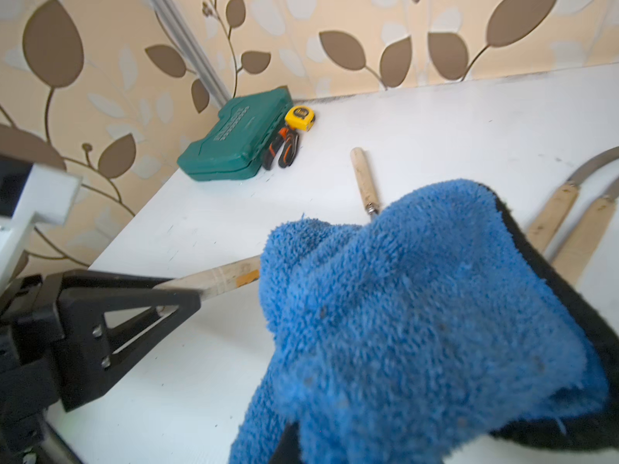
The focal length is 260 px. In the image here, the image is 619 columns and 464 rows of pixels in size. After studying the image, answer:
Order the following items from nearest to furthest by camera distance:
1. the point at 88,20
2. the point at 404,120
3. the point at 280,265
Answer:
the point at 280,265 < the point at 404,120 < the point at 88,20

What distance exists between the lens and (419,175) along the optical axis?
15.27 inches

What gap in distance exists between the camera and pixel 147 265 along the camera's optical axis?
20.59 inches

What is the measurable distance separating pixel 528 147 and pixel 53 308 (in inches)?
20.41

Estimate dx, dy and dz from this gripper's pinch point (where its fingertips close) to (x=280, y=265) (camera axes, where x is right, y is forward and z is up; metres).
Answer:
(-0.023, 0.008, 0.037)

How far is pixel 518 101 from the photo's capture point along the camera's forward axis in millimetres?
395

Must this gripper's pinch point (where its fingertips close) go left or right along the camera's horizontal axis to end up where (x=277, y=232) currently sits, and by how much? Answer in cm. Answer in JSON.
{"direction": "left", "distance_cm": 2.6}

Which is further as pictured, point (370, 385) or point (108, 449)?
point (108, 449)

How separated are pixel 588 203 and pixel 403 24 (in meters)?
0.43

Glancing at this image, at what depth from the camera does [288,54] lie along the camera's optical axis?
24.77 inches

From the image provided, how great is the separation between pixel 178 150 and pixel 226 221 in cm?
38.9

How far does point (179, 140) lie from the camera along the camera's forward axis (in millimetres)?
772

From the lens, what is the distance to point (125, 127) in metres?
0.67

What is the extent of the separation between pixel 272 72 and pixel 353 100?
240mm

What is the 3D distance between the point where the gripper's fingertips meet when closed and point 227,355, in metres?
0.29

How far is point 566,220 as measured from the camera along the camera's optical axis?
261mm

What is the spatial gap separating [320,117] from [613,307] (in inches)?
22.40

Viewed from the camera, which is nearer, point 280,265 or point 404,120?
point 280,265

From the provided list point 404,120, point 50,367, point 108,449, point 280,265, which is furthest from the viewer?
point 404,120

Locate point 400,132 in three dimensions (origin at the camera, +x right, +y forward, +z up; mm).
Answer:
(174, 468, 175)

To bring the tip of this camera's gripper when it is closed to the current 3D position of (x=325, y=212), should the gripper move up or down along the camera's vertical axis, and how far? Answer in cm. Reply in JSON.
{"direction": "up", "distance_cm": 7.9}

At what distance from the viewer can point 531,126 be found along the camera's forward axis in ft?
1.17

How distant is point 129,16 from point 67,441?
769 millimetres

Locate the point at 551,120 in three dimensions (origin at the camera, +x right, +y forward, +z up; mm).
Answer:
(365, 347, 156)

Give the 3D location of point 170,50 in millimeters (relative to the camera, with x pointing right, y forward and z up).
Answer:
(-358, 724, 444)

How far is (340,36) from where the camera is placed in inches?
21.37

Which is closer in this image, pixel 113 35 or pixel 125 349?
pixel 125 349
